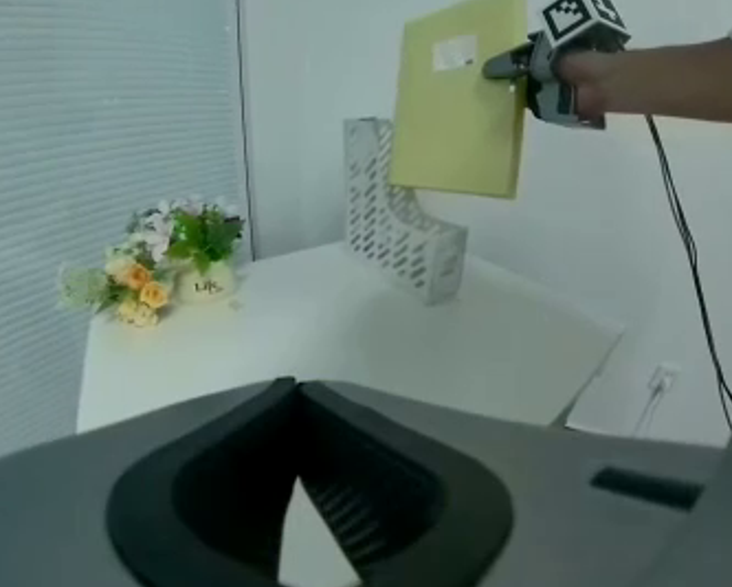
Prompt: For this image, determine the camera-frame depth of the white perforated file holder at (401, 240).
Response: approx. 61.0 cm

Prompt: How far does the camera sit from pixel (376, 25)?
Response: approx. 82.9 cm

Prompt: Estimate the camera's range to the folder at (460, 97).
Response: approx. 46.6 cm

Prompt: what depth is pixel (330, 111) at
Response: approx. 101.3 cm

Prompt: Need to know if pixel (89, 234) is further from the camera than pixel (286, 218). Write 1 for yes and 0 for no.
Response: 0

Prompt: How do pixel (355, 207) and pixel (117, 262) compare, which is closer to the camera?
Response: pixel (117, 262)

